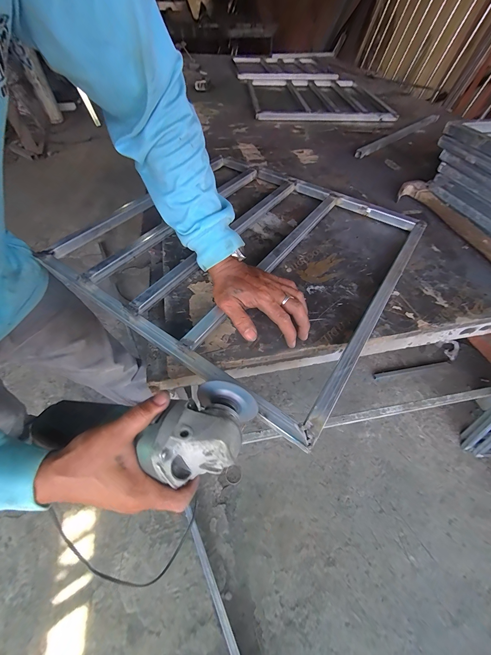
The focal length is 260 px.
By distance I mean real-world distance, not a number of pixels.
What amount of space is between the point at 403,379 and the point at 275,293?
1065mm

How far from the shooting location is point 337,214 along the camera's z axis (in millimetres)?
603

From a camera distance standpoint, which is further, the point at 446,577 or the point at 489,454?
the point at 489,454

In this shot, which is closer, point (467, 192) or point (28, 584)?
point (467, 192)

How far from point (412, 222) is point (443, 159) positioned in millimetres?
187

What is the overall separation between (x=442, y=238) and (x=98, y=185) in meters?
2.576

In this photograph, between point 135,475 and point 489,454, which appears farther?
point 489,454

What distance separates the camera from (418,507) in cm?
87.5

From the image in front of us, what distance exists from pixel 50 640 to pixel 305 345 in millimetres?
1068

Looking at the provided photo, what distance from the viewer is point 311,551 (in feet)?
2.633

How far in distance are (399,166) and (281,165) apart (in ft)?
1.129

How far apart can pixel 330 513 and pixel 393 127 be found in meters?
1.363

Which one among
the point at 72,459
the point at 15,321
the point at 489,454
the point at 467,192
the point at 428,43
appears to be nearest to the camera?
the point at 72,459

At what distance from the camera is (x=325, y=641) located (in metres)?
0.692

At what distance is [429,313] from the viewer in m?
0.428

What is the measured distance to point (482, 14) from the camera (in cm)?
121.5

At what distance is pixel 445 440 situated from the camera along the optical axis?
3.302ft

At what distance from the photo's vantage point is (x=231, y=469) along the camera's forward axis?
0.938 m

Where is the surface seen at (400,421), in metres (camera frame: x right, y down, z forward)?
(0.631, 0.382, 1.055)

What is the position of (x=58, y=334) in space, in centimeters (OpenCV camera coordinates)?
(-38.3, 1.4, 53.0)

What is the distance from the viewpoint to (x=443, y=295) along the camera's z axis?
1.479 ft

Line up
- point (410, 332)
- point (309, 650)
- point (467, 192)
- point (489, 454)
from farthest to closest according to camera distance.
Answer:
point (489, 454), point (309, 650), point (467, 192), point (410, 332)

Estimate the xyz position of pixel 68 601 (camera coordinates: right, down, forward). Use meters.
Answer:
(-0.507, 0.787, 0.744)
